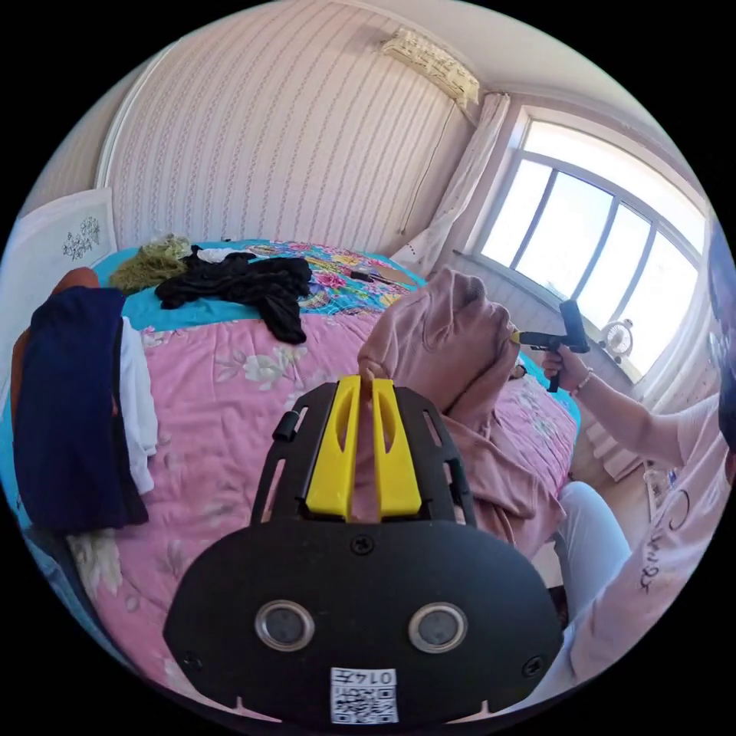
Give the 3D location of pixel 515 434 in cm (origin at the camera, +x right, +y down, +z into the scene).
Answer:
(45.6, 18.6, 57.3)

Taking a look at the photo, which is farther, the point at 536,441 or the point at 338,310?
the point at 338,310

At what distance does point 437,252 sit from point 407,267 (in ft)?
1.362

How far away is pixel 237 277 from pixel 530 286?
2.217 m

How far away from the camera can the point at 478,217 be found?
1.683 meters

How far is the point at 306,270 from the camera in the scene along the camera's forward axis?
830 millimetres

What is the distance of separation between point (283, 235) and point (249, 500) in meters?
1.872

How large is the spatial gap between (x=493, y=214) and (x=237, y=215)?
2.395m

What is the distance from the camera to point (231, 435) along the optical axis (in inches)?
12.71

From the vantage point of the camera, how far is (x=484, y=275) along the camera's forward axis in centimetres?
181.5

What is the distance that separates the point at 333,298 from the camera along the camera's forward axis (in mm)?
890

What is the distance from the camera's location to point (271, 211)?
4.179 feet

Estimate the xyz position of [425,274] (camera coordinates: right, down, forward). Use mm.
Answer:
(598, -1096, 2143)

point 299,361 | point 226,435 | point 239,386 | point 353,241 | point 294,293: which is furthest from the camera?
point 353,241

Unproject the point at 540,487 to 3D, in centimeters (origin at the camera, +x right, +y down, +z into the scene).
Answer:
(43.6, 29.0, 40.5)

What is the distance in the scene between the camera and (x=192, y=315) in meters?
0.526

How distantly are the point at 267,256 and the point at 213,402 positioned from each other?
1.111 meters

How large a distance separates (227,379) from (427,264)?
2283mm

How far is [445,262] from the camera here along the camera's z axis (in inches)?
82.84

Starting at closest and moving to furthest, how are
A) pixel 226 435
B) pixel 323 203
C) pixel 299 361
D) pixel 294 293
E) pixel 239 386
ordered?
pixel 226 435
pixel 239 386
pixel 299 361
pixel 294 293
pixel 323 203

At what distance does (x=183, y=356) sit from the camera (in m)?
0.402

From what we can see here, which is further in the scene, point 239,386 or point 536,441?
point 536,441

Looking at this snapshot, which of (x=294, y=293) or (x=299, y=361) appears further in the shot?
(x=294, y=293)
